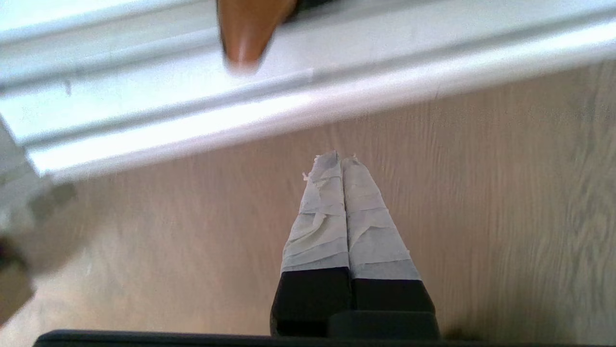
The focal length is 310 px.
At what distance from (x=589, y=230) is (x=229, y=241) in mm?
450

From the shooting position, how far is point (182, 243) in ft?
1.089

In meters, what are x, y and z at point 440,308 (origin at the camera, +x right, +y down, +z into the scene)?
(0.173, 0.177, 0.424)

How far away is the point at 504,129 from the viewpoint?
33.8cm

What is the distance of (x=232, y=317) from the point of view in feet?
1.267

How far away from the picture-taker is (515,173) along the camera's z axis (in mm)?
360

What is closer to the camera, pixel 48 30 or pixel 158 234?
pixel 48 30

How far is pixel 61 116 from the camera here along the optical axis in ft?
0.689

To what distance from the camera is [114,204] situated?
30.2 cm

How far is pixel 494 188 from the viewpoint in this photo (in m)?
0.365

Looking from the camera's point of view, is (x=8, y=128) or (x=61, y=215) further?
(x=61, y=215)

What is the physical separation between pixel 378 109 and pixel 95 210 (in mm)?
291

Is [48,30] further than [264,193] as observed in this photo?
No

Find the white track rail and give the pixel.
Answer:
(201, 111)

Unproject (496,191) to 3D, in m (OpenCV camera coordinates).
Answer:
(0.215, 0.018, 0.367)

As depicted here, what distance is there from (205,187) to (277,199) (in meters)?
0.073

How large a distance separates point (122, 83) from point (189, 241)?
0.594 ft

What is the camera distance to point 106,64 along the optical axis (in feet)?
0.661
